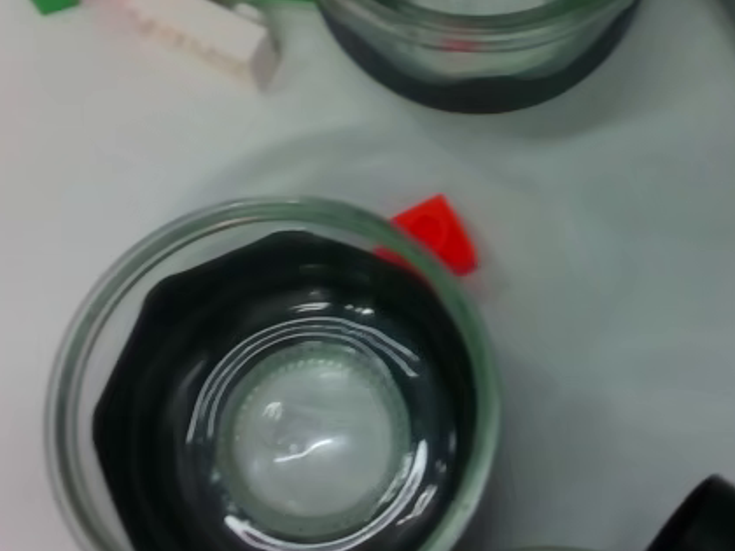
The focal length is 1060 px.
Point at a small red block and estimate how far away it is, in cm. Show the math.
Location: (431, 221)
Opposite edges: (417, 207), (476, 266)
Span in the image = √((476 − 417)² + (266 − 207)²) = 83 px
Actual span ≈ 1.8 cm
Distance from the camera = focal length × actual span ÷ span in the image = 1060 × 1.8 ÷ 83 = 23.0 cm
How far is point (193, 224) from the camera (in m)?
0.196
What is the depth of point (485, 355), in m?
0.188
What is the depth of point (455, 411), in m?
0.200
